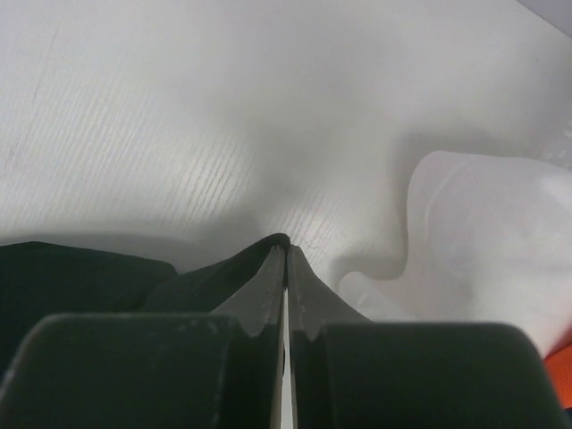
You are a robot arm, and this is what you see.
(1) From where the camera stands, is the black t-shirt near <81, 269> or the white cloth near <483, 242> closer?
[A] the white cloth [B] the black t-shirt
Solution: A
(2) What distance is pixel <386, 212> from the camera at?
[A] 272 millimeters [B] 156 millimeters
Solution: A
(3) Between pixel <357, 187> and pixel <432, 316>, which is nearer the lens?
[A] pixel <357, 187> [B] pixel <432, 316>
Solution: B
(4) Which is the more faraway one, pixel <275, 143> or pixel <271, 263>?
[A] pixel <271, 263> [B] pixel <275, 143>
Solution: B
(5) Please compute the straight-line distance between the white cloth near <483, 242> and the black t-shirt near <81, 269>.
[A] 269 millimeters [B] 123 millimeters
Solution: A
